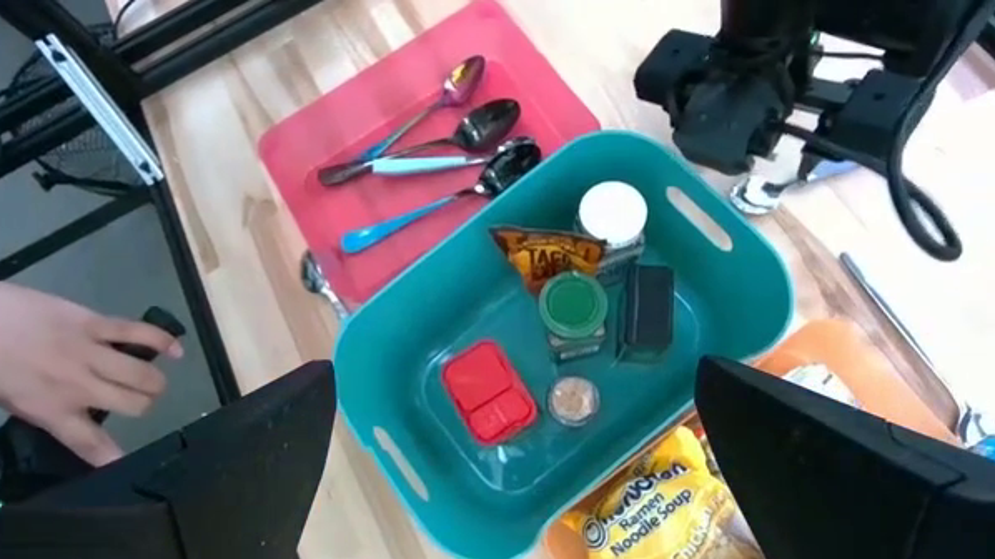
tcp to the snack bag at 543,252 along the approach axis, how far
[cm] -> 26.6 centimetres
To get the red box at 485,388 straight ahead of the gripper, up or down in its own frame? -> down
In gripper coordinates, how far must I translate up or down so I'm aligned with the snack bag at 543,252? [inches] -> down by 1.9 inches
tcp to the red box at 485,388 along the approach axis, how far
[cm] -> 23.1 centimetres
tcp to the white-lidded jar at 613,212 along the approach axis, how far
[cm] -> 26.7 centimetres
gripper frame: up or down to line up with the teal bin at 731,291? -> down
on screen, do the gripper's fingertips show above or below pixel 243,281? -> below
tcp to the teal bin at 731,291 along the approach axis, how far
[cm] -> 26.1 centimetres
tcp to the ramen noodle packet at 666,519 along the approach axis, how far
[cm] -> 19.5 centimetres
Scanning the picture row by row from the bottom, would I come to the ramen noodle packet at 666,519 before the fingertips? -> yes
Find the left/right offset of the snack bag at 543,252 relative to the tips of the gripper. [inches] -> right by 1.3 inches
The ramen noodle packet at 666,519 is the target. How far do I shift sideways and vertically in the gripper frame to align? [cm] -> right by 11.7 centimetres, down by 21.5 centimetres
